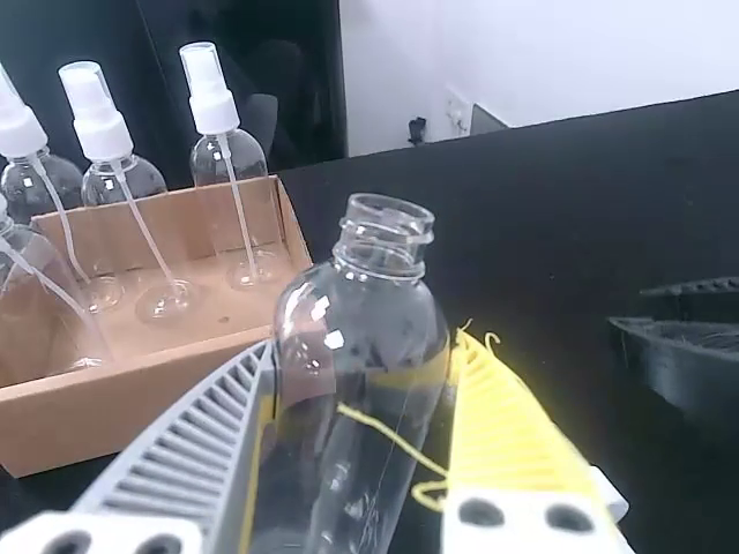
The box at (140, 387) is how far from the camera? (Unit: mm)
Around 228 mm.
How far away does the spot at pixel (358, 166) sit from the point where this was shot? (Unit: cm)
Around 48.7 cm.
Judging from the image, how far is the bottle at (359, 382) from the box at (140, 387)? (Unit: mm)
Around 152 mm.
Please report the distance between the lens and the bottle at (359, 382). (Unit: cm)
Around 11.2 cm.
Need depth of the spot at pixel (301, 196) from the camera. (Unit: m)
Around 0.450 m.
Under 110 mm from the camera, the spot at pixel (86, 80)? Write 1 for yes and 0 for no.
0
